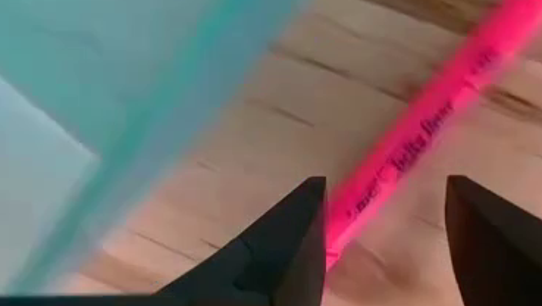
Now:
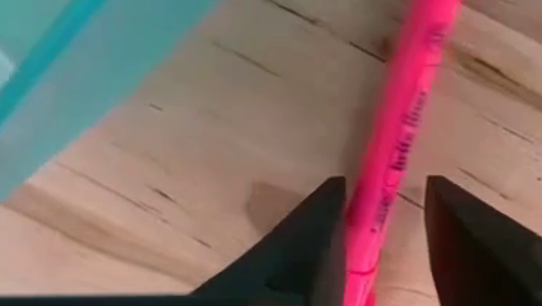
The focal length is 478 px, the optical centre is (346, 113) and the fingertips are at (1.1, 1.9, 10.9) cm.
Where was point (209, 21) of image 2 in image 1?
[248, 80]
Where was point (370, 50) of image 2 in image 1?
[396, 93]
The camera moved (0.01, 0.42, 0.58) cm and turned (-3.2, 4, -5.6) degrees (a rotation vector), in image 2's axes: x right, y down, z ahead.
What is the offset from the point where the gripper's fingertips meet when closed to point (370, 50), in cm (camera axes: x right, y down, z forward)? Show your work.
Same point in image 1: (396, 93)
Lens distortion: small
With the camera's turn undone = (396, 93) rotated by (3.2, -4, 5.6) degrees = (366, 70)
Shift in y = 70 − 50 = 20 px
Pixels from centre = 70 − 113 = -43 px
Depth = (focal length × move down − pixels from centre × move ahead) / shift = (478 × 0.42 − (-43) × 0.58) / 20 = (200.76 − (-24.94)) / 20 = 225.7 / 20 = 11.3 cm
Right of the camera = (x − centre x) × depth / focal length = (370 − 346) × 11.3 / 478 = 0.6 cm
Down from the camera = (y − centre y) × depth / focal length = (50 − 113) × 11.3 / 478 = -1.5 cm
Offset = (right, down, depth) − fingertips = (0.6, -1.5, 11.3) − (1.1, 1.9, 10.9) = (-0.5, -3.4, 0.4) cm
If I closed now, would that point be between the fingertips? no
